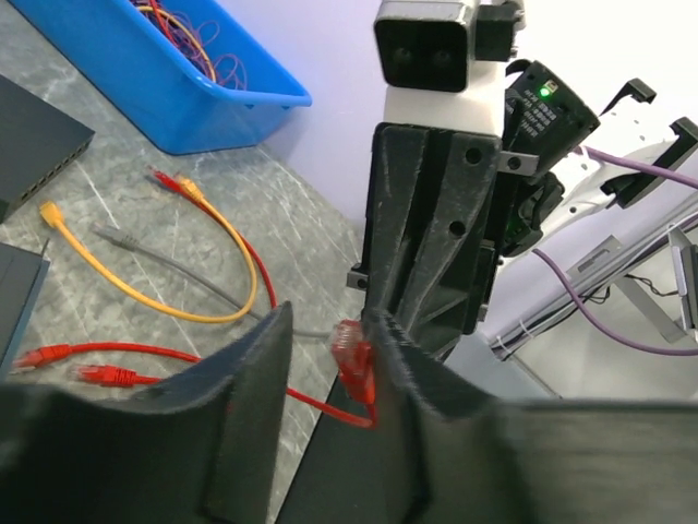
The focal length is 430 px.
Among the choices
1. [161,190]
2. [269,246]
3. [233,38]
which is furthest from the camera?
[233,38]

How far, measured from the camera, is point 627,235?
757mm

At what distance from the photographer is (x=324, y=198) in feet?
2.656

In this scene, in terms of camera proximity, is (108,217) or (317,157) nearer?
(108,217)

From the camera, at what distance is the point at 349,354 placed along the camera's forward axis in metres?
0.138

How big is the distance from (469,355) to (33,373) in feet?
2.166

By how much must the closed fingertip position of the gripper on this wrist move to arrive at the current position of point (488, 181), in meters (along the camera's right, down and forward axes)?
(0.066, -0.053, 0.033)

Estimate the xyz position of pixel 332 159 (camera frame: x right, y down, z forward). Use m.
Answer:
(-0.029, -0.199, 0.813)

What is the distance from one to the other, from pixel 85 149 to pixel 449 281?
1.420ft

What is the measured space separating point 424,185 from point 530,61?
12.4cm

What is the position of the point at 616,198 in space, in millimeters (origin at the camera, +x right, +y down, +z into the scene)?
(303, -75, 475)

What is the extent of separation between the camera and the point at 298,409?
16.44 inches

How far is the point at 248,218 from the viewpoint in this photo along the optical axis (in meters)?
0.587

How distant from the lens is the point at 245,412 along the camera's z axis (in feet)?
0.279

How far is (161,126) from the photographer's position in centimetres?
53.6

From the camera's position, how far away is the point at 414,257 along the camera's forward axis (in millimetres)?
190

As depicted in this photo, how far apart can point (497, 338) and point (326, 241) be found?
41.2 cm

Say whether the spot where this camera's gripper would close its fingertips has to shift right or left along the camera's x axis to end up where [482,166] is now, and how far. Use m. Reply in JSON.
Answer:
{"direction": "right", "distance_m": 0.064}

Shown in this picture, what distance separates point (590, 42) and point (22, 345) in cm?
78.0

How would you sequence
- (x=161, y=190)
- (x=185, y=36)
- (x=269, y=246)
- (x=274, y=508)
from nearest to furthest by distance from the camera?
(x=274, y=508) < (x=161, y=190) < (x=269, y=246) < (x=185, y=36)

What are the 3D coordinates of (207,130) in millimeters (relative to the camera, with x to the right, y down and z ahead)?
(-186, -178, 565)

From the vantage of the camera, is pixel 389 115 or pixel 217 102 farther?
pixel 217 102

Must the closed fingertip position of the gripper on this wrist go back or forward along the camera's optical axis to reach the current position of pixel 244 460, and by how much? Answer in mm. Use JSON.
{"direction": "back", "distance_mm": 64}

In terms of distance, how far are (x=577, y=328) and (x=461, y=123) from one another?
0.794 metres

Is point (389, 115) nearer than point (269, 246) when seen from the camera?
Yes

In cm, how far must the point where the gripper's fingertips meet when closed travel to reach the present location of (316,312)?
40.1

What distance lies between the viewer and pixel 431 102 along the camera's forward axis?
201mm
